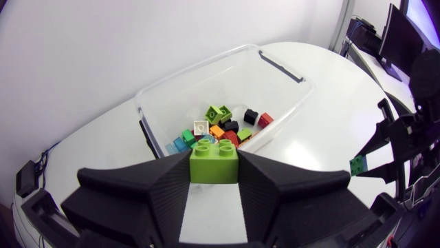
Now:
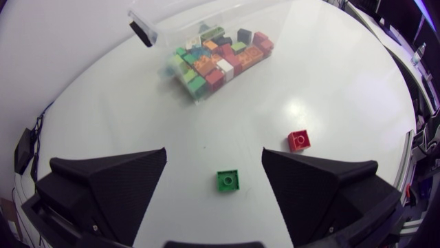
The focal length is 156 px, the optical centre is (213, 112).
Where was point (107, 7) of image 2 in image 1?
[112, 62]
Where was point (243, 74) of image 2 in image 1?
hidden
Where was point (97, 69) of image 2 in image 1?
[103, 126]
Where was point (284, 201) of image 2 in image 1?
on the gripper
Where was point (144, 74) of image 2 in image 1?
hidden
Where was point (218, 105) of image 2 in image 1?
[222, 192]
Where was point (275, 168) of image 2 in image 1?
on the gripper
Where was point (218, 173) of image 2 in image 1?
out of view
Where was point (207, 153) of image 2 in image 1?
[211, 232]
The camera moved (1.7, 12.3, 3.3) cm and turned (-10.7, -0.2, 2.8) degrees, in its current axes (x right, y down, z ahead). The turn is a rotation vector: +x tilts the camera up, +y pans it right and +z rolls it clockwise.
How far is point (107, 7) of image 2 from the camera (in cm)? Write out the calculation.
Match in image 1: (112, 62)
Lens distortion: too large to triangulate
Depth ~ 31.8 cm
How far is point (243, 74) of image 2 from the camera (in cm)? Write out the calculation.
Match in image 1: hidden, so can't triangulate
Depth ~ 32.5 cm
